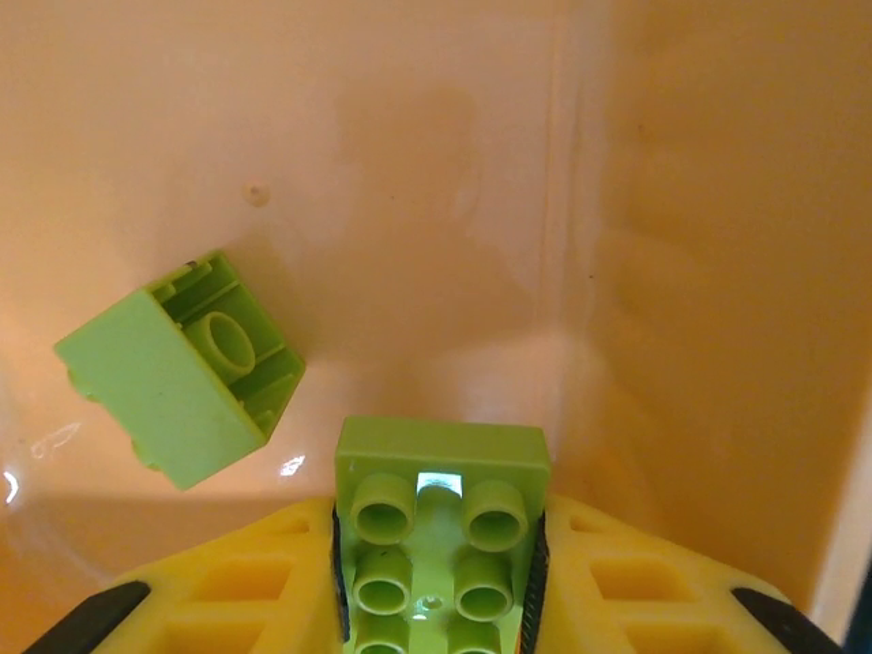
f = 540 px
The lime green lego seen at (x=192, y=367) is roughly 3cm across.
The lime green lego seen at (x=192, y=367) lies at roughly 8cm from the camera.
